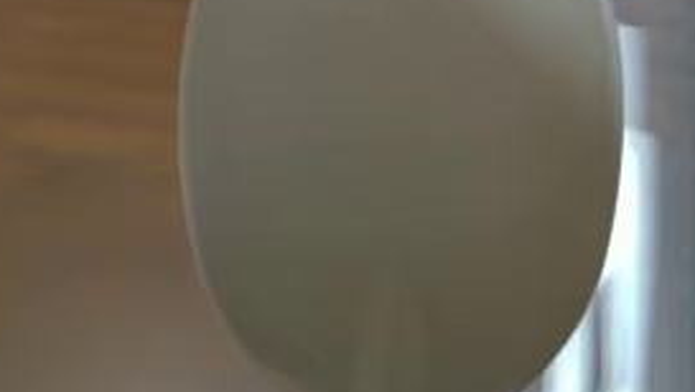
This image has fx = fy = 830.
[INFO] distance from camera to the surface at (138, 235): 30.3 centimeters
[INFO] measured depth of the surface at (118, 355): 29.9 centimeters
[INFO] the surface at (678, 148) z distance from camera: 32.1 centimeters
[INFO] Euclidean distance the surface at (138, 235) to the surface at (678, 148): 20.9 centimeters
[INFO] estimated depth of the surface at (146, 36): 30.9 centimeters
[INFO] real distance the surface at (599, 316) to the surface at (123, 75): 20.1 centimeters
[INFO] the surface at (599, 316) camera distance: 31.3 centimeters
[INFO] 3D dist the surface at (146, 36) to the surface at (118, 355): 11.7 centimeters
